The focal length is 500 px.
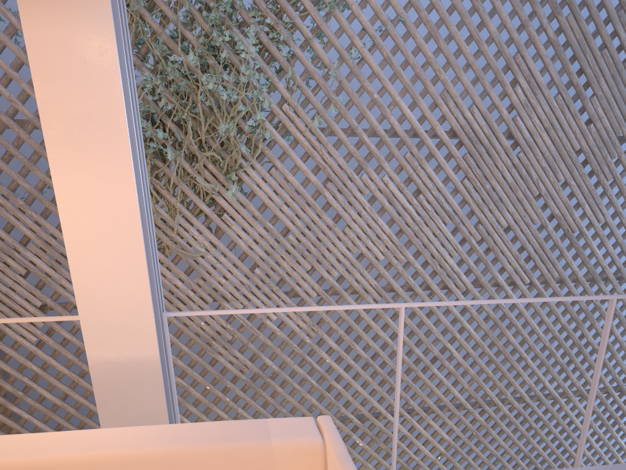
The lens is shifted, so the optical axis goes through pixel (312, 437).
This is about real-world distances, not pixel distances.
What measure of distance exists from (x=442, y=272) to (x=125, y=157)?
2238mm

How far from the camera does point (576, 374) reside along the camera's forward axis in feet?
15.3

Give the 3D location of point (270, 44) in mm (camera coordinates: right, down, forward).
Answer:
(-189, -1741, 2233)

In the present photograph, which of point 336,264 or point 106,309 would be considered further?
point 336,264

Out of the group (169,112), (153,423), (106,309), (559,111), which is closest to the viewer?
(106,309)

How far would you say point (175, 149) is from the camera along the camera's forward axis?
2.35 m

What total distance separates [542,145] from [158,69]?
1980 millimetres

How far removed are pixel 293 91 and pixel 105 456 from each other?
2.32 m

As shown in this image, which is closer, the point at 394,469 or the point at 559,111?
the point at 394,469

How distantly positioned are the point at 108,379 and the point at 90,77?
21.5 inches

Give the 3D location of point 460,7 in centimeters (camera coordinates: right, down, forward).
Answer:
(69, -202, 237)

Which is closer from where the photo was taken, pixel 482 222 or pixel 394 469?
pixel 394 469

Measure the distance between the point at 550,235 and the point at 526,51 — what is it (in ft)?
3.02

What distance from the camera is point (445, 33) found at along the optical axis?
136 inches

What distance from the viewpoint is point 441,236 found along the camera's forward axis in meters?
2.76

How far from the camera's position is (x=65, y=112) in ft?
2.94

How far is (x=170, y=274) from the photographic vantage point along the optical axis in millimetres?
2493

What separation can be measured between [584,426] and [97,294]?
1.31 metres

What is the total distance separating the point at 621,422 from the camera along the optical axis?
3.63m

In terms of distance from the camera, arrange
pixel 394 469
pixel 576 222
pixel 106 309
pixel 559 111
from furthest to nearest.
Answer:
pixel 576 222
pixel 559 111
pixel 394 469
pixel 106 309

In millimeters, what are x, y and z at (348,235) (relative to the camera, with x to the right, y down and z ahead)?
(188, -1060, 2639)

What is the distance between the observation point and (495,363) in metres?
3.17

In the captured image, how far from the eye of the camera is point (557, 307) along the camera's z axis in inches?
126
